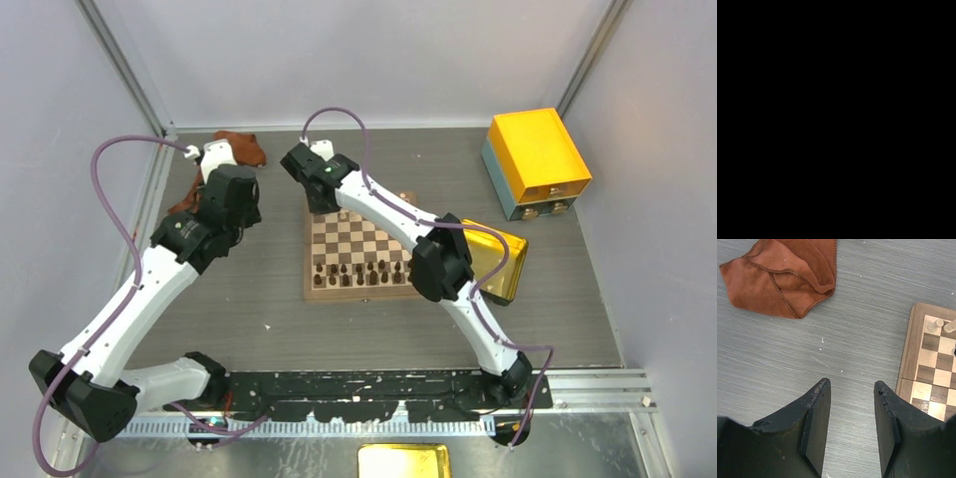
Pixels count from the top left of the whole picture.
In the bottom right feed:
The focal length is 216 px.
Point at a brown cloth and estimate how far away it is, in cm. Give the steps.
Position in the image: (783, 274)
Edge pixels: (723, 279), (836, 279)
Size in pixels = 836 - 723 = 113 px
Physical size ~ 20.4 cm
Depth = focal length * physical size / size in pixels = 216 * 20.4 / 113 = 39.0 cm
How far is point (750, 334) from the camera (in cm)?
38.8
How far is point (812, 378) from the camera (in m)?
0.387
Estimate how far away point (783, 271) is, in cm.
34.4
